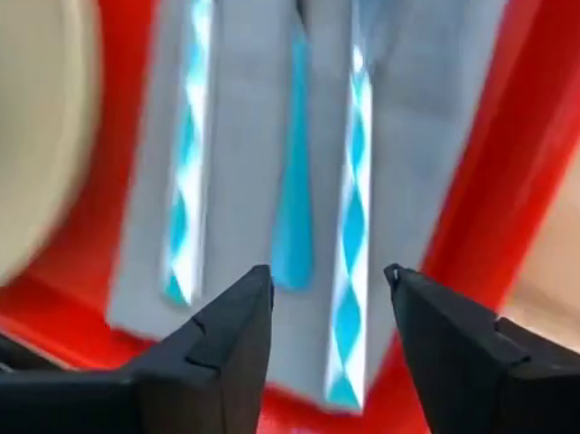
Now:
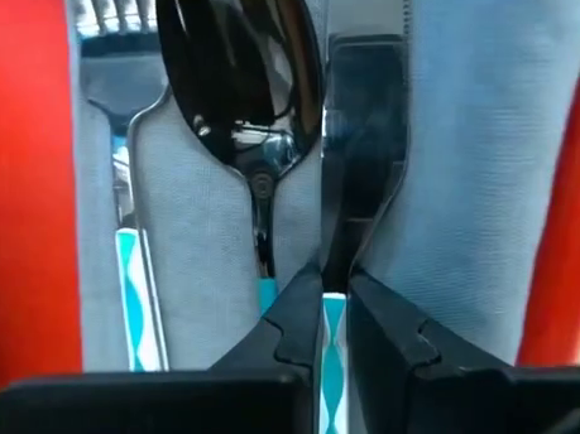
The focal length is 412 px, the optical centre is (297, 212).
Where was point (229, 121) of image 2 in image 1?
out of view
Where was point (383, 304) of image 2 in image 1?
on the gripper
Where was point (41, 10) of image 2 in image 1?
out of view
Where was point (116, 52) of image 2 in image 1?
out of view
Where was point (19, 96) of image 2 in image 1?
out of view
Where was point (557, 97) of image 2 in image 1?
out of view
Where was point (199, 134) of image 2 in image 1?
out of view
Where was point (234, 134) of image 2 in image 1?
out of view
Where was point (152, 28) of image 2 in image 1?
out of view
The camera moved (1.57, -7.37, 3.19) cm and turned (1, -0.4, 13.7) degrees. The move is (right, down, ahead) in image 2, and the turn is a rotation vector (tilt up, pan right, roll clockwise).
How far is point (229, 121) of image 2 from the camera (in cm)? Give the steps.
In image 1: out of view, so can't triangulate
Estimated depth ≈ 10.4 cm
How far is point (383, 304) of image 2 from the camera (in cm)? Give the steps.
In image 1: it moves with the camera, so can't triangulate
Estimated depth ≈ 8.1 cm
